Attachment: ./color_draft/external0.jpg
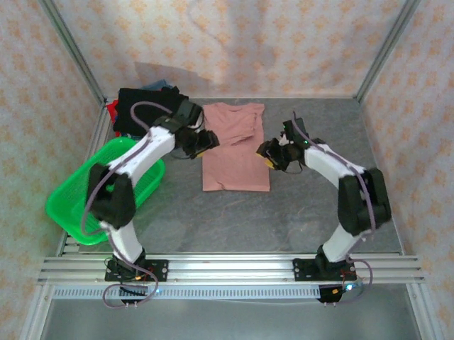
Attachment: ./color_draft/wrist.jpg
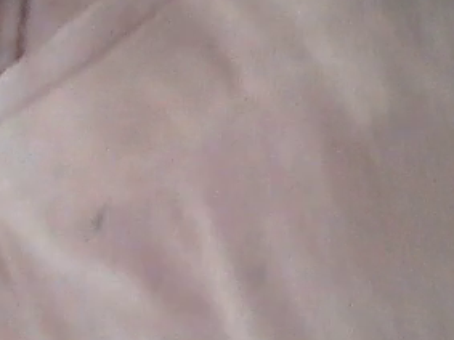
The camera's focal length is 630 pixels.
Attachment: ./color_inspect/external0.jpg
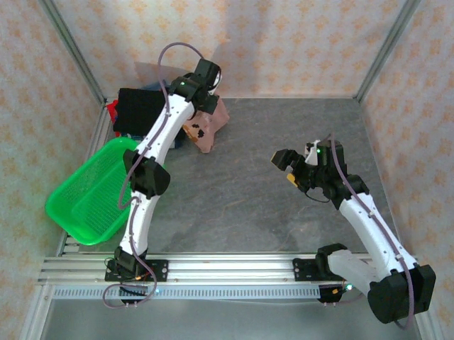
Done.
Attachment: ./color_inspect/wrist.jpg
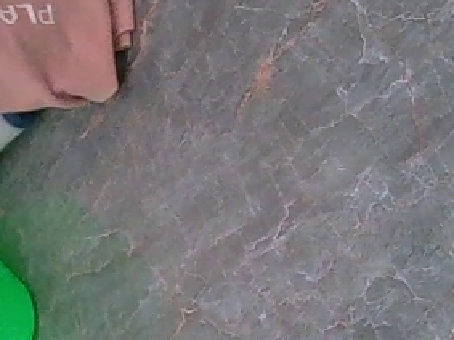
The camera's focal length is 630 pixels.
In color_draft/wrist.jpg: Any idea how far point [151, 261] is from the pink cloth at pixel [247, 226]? about 3.2 centimeters
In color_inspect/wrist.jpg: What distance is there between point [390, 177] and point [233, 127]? about 10.3 centimeters
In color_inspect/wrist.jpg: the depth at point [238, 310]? about 35.0 centimeters
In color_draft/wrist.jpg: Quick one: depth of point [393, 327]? about 14.3 centimeters
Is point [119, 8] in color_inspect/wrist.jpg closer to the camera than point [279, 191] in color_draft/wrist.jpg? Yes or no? no
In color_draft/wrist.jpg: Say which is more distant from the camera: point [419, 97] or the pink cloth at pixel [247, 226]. the pink cloth at pixel [247, 226]
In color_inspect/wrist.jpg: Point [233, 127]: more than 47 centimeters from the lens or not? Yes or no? no
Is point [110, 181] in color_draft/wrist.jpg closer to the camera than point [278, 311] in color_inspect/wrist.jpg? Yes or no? yes
